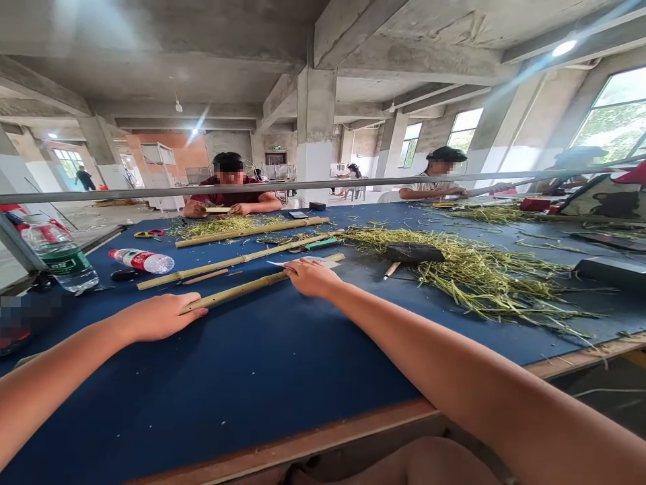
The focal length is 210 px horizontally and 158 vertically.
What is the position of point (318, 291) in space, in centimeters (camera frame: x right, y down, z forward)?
(-1.1, 11.4, 37.9)

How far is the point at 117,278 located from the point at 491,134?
6.952 metres

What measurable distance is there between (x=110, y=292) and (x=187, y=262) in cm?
19.3

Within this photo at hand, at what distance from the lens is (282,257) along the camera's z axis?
0.611 m

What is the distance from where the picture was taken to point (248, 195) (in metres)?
1.387

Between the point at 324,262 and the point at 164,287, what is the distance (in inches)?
15.31

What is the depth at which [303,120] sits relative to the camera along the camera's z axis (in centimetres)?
341.2

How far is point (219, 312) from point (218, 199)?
1147 millimetres

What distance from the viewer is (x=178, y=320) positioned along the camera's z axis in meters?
0.290

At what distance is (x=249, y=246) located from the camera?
0.682 meters

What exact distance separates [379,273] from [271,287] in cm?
26.8

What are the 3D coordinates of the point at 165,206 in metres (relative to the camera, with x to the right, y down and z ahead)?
(-3.867, -1.205, 4.509)

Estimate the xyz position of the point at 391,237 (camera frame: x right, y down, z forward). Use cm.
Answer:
(22.1, -2.5, 78.0)

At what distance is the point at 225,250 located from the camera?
2.120 feet

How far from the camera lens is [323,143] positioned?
382.9cm

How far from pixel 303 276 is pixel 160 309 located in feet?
0.834

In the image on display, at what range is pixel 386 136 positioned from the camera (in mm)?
8047

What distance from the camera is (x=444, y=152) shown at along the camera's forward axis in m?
1.835
